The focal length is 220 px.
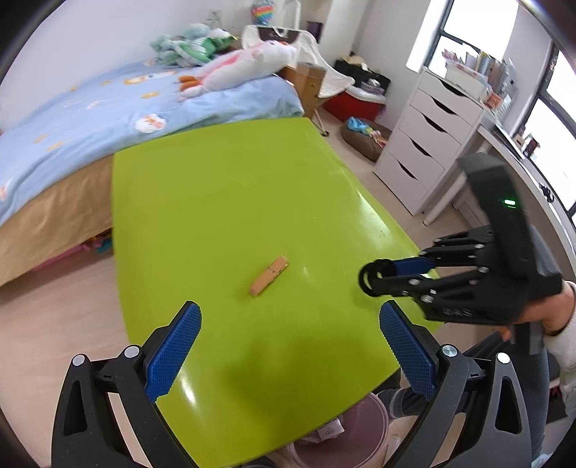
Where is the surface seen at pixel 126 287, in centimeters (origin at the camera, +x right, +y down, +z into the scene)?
(-21.2, 5.6, 22.4)

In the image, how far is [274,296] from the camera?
258 millimetres

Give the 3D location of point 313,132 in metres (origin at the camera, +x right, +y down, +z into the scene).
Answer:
(0.058, -0.284, 0.513)

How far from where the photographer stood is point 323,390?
0.668 ft

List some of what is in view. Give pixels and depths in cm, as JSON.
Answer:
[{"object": "pink trash bin", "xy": [354, 428], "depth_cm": 39.7}, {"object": "wooden clothespin", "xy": [262, 282], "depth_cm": 25.2}]

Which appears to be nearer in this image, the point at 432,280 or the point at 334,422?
the point at 432,280

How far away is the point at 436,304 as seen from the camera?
0.422 ft

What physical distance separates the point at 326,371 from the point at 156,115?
0.62 m

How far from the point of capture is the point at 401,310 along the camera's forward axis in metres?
0.10

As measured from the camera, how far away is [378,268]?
0.684 ft

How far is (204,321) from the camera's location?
0.733 ft

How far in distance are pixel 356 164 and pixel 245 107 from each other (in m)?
0.87

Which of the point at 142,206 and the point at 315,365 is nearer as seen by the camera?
the point at 315,365

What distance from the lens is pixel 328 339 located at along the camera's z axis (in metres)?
0.24

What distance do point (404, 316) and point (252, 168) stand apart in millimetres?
362

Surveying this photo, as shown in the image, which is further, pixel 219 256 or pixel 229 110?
pixel 229 110

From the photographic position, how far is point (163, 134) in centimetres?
40.1

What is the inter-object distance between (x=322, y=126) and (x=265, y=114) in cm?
94.4
